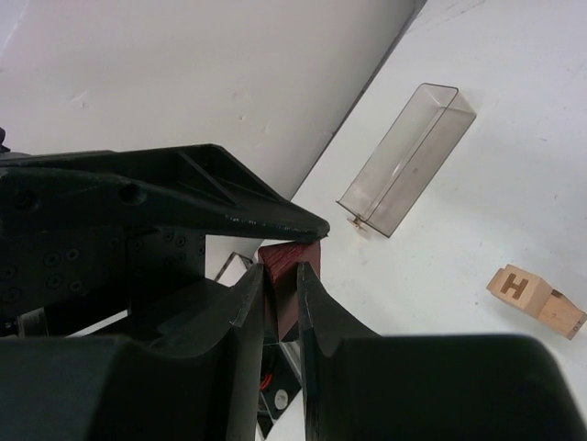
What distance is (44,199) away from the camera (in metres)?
0.124

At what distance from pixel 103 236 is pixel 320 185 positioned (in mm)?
600

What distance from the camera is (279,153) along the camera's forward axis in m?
0.834

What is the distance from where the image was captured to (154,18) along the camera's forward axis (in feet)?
2.039

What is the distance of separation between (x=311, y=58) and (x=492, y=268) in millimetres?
568

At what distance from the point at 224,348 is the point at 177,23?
0.714 meters

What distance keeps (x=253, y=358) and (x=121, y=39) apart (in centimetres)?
69.0

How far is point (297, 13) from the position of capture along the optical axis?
0.716 metres

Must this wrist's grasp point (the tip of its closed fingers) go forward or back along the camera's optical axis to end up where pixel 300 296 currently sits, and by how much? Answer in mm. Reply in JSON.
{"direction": "back", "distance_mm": 44}

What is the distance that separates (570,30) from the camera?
1.529ft

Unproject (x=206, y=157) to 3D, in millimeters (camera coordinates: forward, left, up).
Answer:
(191, 47, 34)

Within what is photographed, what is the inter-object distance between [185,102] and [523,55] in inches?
22.41

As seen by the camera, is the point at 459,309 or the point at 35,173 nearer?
the point at 35,173

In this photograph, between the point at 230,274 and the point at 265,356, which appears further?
the point at 230,274

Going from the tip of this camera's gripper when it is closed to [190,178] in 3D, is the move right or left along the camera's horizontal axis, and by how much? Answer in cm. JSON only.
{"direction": "left", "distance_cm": 4.5}

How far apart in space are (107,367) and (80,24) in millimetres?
724

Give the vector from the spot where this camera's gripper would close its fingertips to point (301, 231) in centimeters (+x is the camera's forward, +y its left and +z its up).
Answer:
(0.2, -0.8, 1.6)

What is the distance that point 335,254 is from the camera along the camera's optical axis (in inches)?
24.58

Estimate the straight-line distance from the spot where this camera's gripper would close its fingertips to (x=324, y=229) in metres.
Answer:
0.026

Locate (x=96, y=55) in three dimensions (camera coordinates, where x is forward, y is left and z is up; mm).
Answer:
(609, 338, 284)

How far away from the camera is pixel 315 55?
769mm

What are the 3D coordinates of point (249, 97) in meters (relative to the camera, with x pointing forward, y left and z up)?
(0.750, 0.096, 0.259)

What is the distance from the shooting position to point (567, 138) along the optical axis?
41.4 cm

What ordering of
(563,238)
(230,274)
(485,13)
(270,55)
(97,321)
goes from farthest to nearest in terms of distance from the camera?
(230,274), (270,55), (485,13), (563,238), (97,321)

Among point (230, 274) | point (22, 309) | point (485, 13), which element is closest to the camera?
point (22, 309)

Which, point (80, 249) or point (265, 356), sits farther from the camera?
point (265, 356)

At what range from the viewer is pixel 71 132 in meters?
0.643
